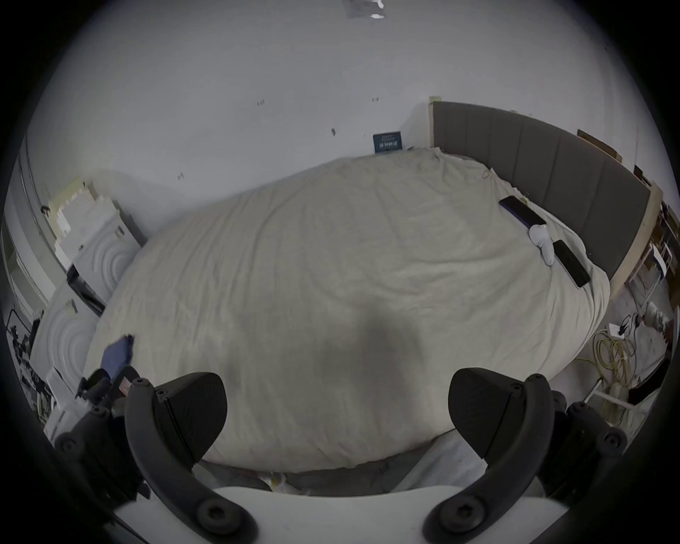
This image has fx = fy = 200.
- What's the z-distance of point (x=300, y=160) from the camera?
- Approximately 1024 mm.
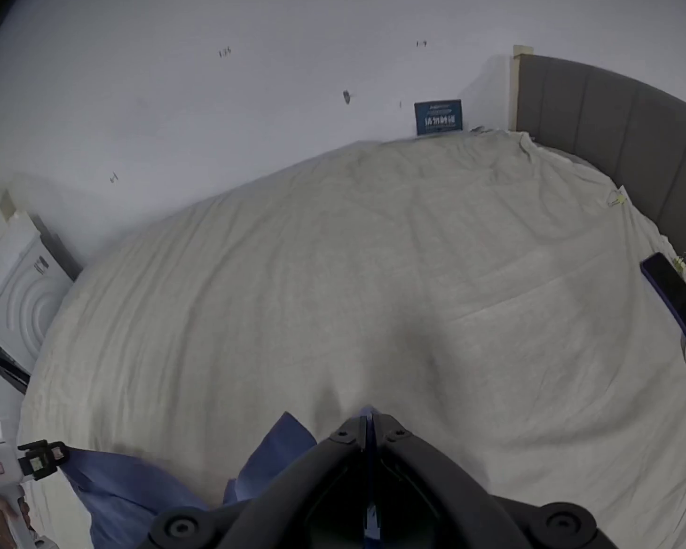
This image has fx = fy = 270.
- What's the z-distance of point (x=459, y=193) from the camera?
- Approximately 492 mm.
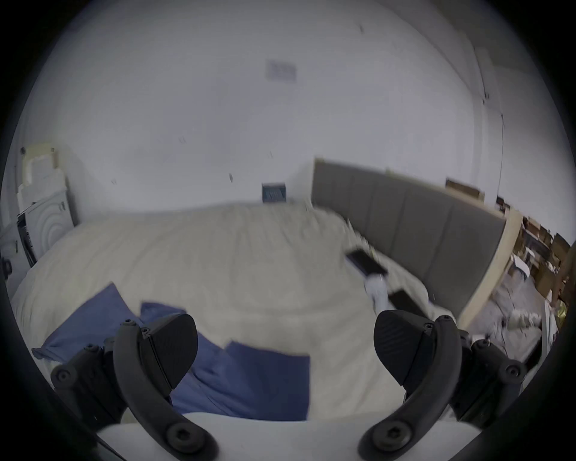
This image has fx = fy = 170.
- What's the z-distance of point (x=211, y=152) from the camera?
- Approximately 1003 mm.
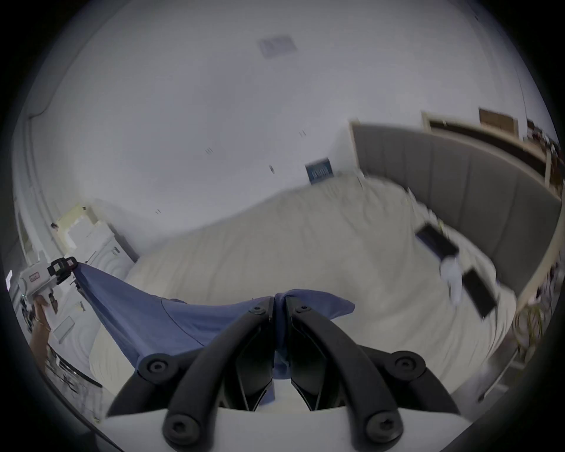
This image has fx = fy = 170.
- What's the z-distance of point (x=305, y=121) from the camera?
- Approximately 927 mm.
